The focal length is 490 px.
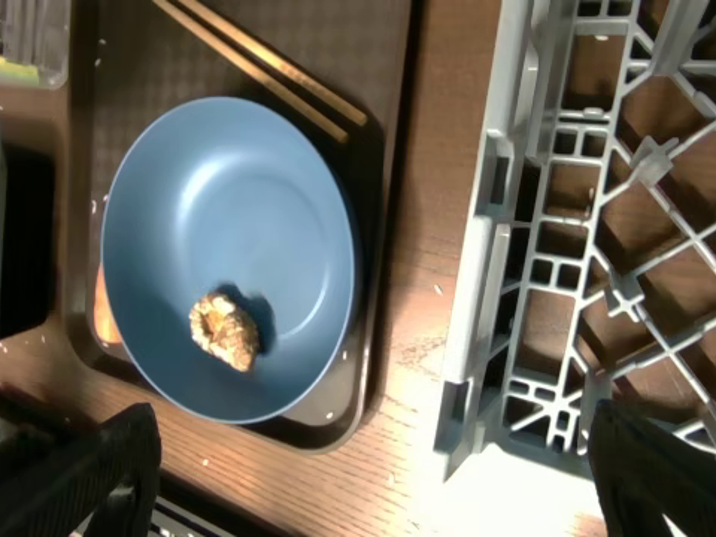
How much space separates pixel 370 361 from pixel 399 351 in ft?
0.069

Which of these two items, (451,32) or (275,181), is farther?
(275,181)

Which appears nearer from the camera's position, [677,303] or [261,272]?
[677,303]

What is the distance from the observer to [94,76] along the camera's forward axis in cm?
41.2

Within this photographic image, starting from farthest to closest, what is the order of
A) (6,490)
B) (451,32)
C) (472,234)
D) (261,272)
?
1. (261,272)
2. (451,32)
3. (472,234)
4. (6,490)

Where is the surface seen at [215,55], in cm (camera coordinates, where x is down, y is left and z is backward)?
(-15.3, 10.2, -35.1)

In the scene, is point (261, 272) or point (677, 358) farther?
point (261, 272)

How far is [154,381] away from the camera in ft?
1.084

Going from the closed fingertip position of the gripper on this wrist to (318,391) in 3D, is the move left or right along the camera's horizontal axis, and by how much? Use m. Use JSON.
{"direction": "left", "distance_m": 0.031}

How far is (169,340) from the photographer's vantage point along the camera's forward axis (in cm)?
35.6

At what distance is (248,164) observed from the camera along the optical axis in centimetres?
33.6

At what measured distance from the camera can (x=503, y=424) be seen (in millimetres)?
263

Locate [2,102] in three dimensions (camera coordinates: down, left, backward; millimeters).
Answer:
(-161, 343, -477)

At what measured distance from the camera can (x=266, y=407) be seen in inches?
11.73

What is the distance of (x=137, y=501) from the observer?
0.086 meters

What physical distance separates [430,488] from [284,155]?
23.2cm

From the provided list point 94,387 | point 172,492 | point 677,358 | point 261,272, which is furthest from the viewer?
point 94,387

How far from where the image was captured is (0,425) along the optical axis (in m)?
0.474

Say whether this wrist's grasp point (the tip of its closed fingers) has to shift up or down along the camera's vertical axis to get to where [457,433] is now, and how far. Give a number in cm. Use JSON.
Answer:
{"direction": "down", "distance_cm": 3.5}

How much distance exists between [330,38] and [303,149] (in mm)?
82

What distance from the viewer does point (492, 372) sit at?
10.23 inches

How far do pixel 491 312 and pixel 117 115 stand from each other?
353 mm

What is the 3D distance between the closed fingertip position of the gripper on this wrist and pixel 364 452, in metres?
0.247

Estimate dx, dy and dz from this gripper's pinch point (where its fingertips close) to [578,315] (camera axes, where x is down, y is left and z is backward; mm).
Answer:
(-10, -108, -146)

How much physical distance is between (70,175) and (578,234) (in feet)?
1.363

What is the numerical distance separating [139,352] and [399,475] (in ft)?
0.641

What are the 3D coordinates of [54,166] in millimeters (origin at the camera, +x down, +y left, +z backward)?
(-93, 276, -449)
